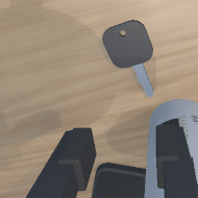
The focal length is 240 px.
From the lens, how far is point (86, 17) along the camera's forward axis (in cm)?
14.6

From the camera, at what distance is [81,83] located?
17.2 centimetres

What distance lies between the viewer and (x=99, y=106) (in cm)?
18.0

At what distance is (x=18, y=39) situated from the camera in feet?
0.539

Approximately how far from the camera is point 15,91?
0.615 feet

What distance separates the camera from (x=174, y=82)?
15.6 centimetres

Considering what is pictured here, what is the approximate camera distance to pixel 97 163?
0.692 ft

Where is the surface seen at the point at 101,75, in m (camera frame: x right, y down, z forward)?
(0.003, -0.016, 0.165)

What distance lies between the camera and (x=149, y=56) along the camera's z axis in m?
0.147

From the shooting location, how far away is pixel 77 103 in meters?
0.182
